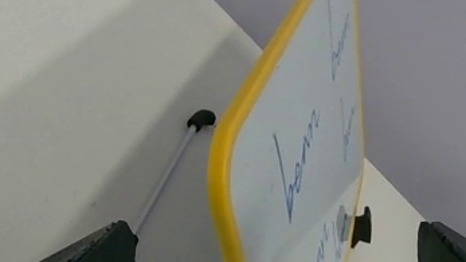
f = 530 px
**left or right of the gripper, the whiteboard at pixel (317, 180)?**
right

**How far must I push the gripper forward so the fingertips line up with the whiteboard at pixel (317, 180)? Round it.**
roughly 4 in

